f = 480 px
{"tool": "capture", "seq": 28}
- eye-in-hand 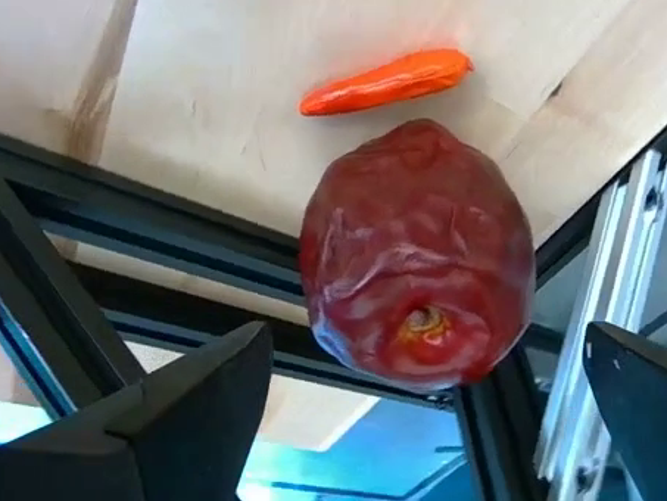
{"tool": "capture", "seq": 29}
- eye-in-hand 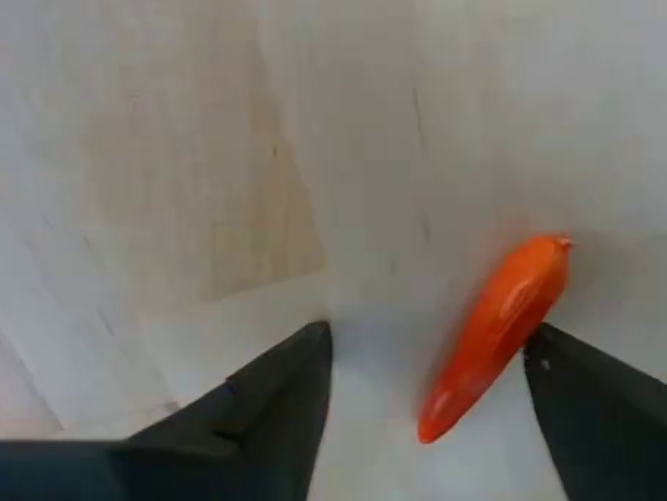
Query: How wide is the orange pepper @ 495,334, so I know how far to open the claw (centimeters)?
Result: 1.3
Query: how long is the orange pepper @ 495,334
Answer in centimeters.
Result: 5.6
